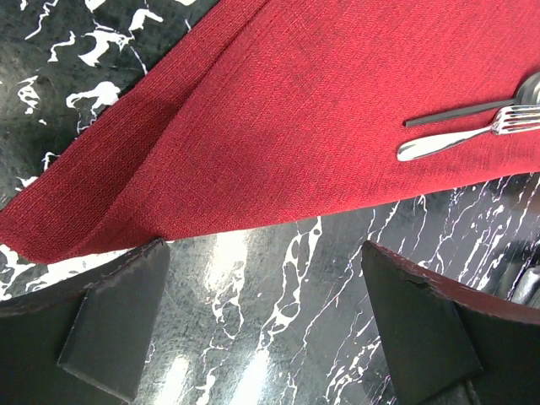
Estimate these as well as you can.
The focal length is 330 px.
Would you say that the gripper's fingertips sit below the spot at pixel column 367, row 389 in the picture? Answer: No.
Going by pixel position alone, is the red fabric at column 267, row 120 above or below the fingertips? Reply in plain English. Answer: In the shot, the red fabric at column 267, row 120 is above the fingertips.
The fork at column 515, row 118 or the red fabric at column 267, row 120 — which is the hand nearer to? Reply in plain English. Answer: My pick is the red fabric.
